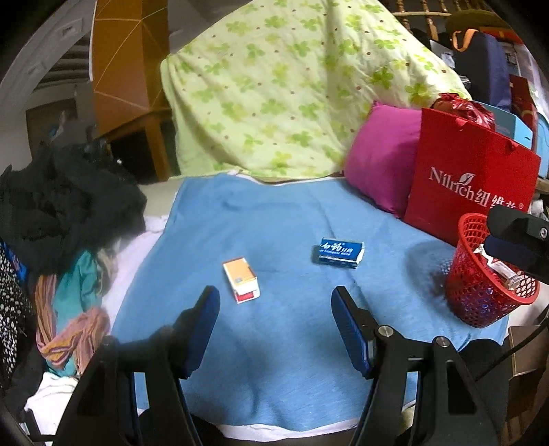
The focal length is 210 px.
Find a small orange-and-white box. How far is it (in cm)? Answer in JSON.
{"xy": [241, 280], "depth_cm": 37.0}
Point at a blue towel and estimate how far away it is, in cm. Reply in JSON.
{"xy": [281, 329], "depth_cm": 32.5}
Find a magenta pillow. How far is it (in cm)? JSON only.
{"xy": [381, 161], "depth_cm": 55.3}
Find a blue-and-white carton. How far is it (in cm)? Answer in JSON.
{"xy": [338, 252], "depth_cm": 40.5}
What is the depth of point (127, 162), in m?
0.897
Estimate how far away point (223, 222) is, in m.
0.642
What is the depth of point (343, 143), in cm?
95.3
